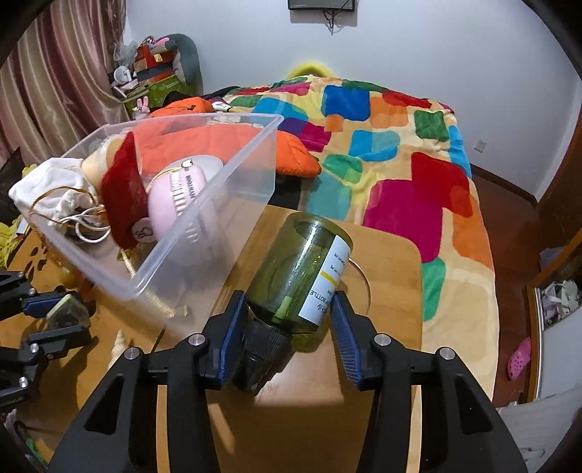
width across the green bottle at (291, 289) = 38 mm
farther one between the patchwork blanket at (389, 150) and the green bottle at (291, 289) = The patchwork blanket
